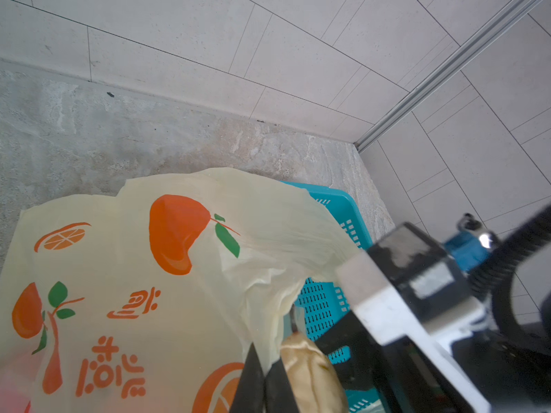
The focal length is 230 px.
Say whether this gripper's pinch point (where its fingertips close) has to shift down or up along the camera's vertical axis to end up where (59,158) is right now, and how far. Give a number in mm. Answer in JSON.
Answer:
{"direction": "up", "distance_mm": 116}

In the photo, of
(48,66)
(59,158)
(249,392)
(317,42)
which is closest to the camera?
(249,392)

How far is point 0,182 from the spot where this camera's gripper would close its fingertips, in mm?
357

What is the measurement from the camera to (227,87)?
0.513 meters

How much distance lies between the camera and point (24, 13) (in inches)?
12.06

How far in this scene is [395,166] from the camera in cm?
82.3

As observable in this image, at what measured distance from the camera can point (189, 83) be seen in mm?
476

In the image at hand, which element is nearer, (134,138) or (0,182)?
(0,182)

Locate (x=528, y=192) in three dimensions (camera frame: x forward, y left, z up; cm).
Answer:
(58.3, -58.9, 2.9)

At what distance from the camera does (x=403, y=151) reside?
80.7 cm

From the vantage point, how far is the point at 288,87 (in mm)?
565

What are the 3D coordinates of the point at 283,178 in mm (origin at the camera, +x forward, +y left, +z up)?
(530, -15, 58)

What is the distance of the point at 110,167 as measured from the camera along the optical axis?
32.5 cm

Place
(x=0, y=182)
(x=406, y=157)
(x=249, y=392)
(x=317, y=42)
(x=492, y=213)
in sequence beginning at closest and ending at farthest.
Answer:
(x=249, y=392) → (x=0, y=182) → (x=317, y=42) → (x=492, y=213) → (x=406, y=157)

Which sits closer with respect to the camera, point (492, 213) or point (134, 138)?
point (134, 138)

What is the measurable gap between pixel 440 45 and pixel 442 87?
0.129 meters

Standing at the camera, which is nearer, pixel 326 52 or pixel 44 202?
pixel 44 202

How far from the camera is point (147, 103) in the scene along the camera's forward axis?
41.6 centimetres

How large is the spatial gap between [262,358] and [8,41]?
52.4 centimetres

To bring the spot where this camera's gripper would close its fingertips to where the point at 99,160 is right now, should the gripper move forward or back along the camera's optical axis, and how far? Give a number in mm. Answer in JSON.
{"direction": "forward", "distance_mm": 229}

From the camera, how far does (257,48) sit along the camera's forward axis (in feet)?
1.542

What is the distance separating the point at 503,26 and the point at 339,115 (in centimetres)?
40.2

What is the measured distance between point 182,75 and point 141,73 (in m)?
0.074

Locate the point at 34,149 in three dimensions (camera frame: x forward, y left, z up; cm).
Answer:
(28.1, 31.3, 7.0)

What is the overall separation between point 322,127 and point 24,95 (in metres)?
0.647

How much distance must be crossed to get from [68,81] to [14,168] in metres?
0.168

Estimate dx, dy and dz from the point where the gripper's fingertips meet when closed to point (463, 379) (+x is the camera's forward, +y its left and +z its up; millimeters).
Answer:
(23, -98, -23)
